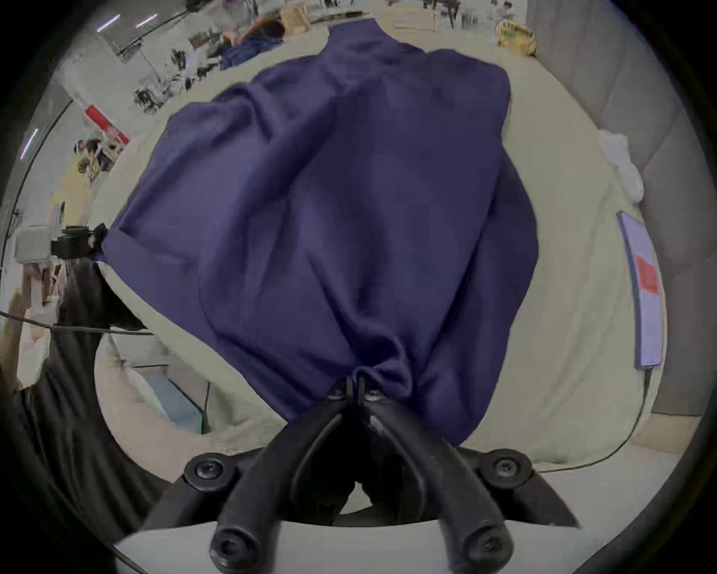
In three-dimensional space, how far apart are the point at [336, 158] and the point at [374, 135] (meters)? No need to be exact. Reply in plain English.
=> Going straight from the point at [336, 158] to the point at [374, 135] covers 0.03 meters.
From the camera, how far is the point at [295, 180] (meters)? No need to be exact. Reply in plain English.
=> The distance from the camera to the point at [295, 180] is 0.12 meters.
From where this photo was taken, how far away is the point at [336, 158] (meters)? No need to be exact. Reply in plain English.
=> Along the camera's viewing axis, the point at [336, 158] is 0.11 meters out.
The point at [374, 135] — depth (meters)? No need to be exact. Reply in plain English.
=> The depth of the point at [374, 135] is 0.10 meters.
